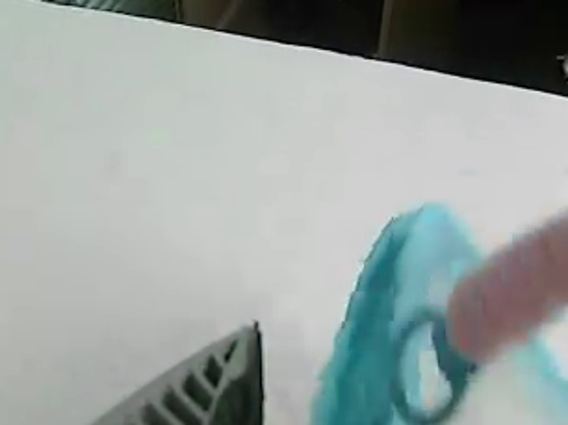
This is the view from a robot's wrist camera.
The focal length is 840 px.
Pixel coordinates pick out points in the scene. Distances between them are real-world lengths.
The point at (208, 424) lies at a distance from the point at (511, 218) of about 391 mm.
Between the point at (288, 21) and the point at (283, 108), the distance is 1394 mm.
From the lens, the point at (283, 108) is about 557 mm away.
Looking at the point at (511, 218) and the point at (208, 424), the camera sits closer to the point at (208, 424).
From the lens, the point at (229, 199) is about 489 mm away.
